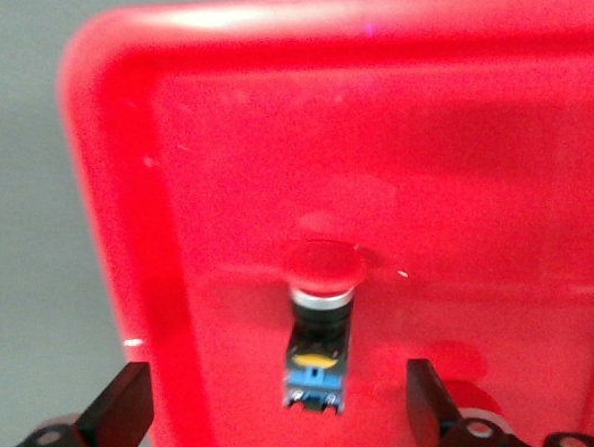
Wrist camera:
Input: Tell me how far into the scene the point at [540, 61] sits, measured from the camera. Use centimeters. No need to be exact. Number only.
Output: 16
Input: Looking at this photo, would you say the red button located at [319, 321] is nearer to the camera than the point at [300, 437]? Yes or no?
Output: Yes.
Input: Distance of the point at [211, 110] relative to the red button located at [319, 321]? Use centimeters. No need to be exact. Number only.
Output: 10
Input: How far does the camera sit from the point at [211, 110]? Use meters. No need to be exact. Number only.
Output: 0.20
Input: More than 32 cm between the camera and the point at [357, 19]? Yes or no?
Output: No.
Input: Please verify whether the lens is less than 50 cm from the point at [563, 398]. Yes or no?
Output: Yes.
